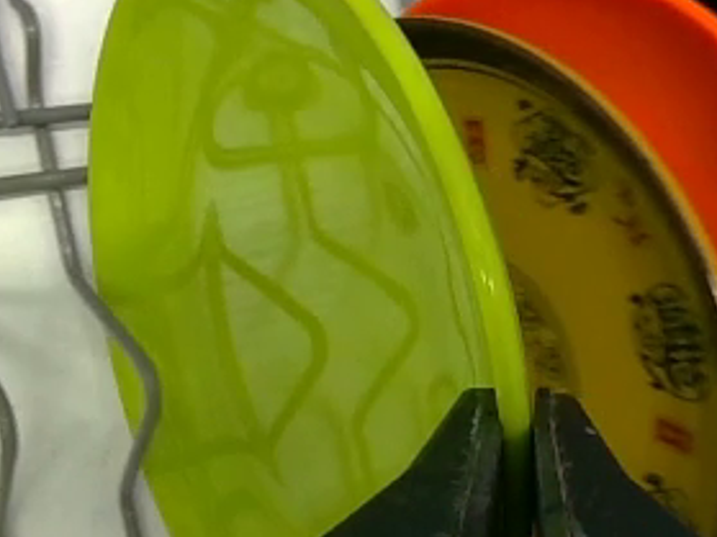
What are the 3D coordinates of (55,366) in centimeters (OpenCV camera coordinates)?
(-7.0, 2.3, 25.0)

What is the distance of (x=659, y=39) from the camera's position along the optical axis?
191mm

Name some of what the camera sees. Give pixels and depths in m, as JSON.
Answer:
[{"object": "lime-green plate", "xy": [283, 250], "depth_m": 0.203}]

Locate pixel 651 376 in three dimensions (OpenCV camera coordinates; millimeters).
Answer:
(55, 20, 185)

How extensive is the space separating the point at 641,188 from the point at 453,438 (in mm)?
74

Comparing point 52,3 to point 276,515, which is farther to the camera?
point 52,3

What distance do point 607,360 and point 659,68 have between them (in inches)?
2.29

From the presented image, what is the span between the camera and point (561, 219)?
0.194m

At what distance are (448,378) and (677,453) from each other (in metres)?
0.050

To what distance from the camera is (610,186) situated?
181mm

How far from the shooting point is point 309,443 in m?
0.208

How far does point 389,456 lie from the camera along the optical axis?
18.6 centimetres

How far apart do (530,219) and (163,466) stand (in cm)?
10.9

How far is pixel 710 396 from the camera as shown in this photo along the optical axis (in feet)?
0.563

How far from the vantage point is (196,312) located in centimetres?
23.2

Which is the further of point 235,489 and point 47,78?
point 47,78

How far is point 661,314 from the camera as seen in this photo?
180mm

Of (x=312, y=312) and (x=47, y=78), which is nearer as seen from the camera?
(x=312, y=312)
